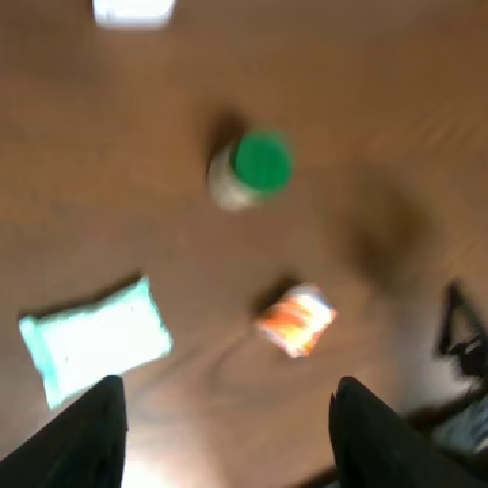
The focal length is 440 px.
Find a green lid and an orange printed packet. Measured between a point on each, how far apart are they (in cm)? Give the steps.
Green lid: pixel (263, 156), depth ~ 46.0 cm
Orange printed packet: pixel (296, 320), depth ~ 50.2 cm
Difference in the image plane ~ 18.3 cm
Depth difference = 50.2 - 46.0 = 4.2 cm
Distance = sqrt(difference in the image plane**2 + depth difference**2) = sqrt(18.3**2 + 4.2**2) = 18.8 cm
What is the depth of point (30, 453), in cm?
6.3
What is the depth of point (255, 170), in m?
0.45
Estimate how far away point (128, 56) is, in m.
0.49
